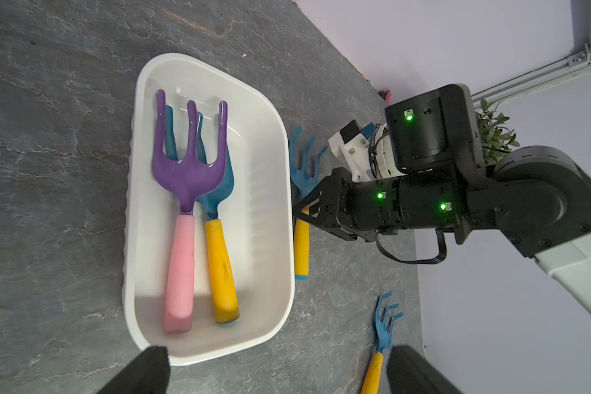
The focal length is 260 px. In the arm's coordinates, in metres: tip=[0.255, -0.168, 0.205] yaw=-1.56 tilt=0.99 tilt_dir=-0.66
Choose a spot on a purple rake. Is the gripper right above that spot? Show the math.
Purple rake: at (187, 173)
Where the gripper would land: (126, 315)
Gap right in the image ≈ 0.031 m
Gap up in the image ≈ 0.126 m
Image right, in the arm's axes = (cos(yaw), sin(yaw)) = (cos(-1.56), sin(-1.56)) = (0.011, -1.000)
Image up, in the arm's axes = (-sin(yaw), cos(yaw)) = (1.000, 0.011)
Move = gap right · image right + gap up · image up = 0.031 · (0.011, -1.000) + 0.126 · (1.000, 0.011) = (0.126, -0.030) m
New position = tip + move = (0.255, -0.168) + (0.126, -0.030) = (0.381, -0.198) m
Length of the move = √(0.126² + (-0.030)²) = 0.130 m
Lined up (within 0.02 m)? 0.130 ≥ 0.02, so no
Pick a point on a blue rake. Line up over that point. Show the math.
Blue rake: at (221, 261)
Where the gripper would land: (126, 315)
Gap right in the image ≈ 0.077 m
Gap up in the image ≈ 0.046 m
Image right, in the arm's axes = (cos(yaw), sin(yaw)) = (cos(-1.56), sin(-1.56)) = (0.011, -1.000)
Image up, in the arm's axes = (-sin(yaw), cos(yaw)) = (1.000, 0.011)
Move = gap right · image right + gap up · image up = 0.077 · (0.011, -1.000) + 0.046 · (1.000, 0.011) = (0.047, -0.076) m
New position = tip + move = (0.255, -0.168) + (0.047, -0.076) = (0.302, -0.244) m
Length of the move = √(0.047² + (-0.076)²) = 0.089 m
Lined up before the move (within 0.02 m)? 0.089 ≥ 0.02, so no
